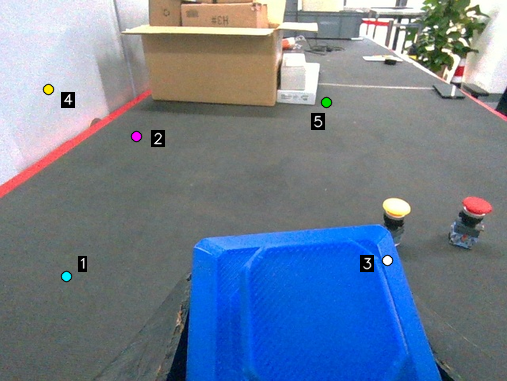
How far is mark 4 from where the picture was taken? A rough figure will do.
32 inches.
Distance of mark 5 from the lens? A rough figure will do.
48 inches.
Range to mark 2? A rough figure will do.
36 inches.
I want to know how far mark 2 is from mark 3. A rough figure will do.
37 inches.
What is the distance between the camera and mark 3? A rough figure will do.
3 inches.
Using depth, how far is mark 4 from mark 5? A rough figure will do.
35 inches.
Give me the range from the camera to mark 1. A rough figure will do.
18 inches.
